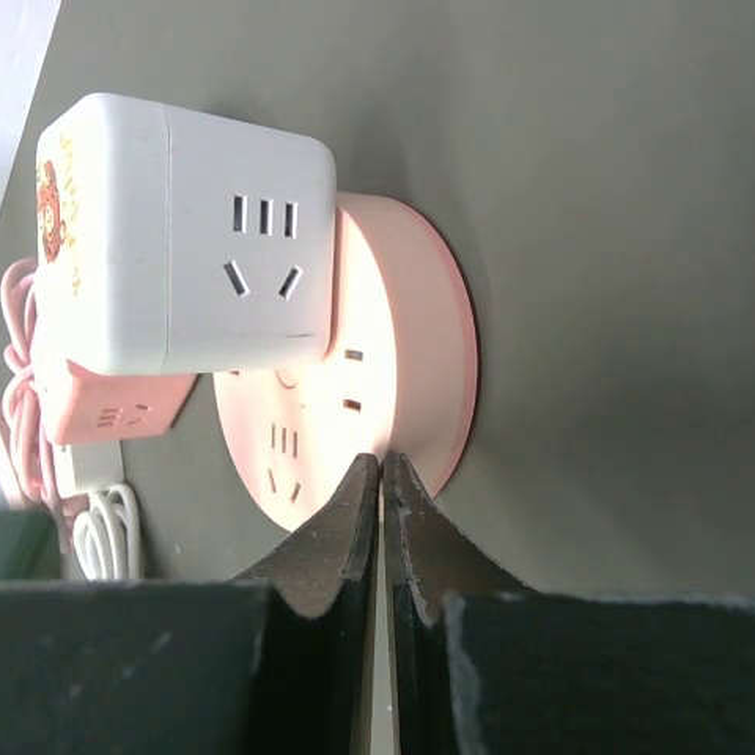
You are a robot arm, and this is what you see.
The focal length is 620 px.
(1) check: width of the plug near <187, 220> < 4 cm? Return a boolean.
Solution: false
(2) Any idea how far the plug near <187, 220> is from the pink round socket near <390, 386>?
Solution: roughly 5.8 cm
